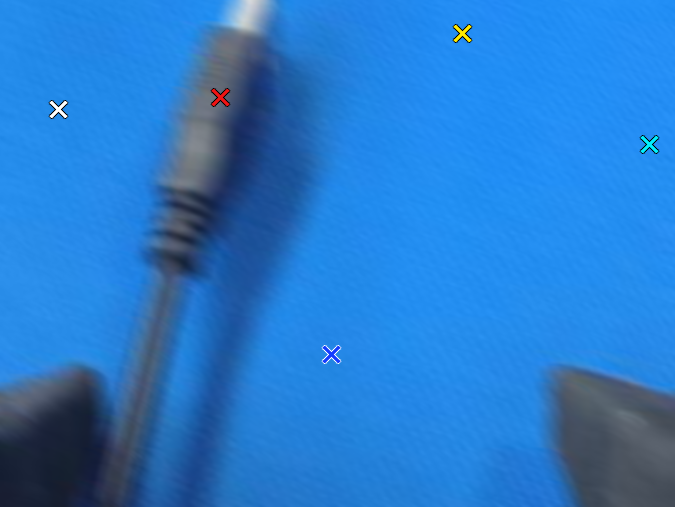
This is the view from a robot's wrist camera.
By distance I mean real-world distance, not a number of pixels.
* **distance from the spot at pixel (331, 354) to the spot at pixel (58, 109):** 5.2cm
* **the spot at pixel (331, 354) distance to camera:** 16.4cm
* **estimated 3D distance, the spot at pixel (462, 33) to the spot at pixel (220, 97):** 4.5cm
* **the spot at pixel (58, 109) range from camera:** 18.2cm
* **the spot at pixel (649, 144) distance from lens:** 18.4cm
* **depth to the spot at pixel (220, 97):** 16.5cm
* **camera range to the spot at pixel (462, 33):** 19.3cm
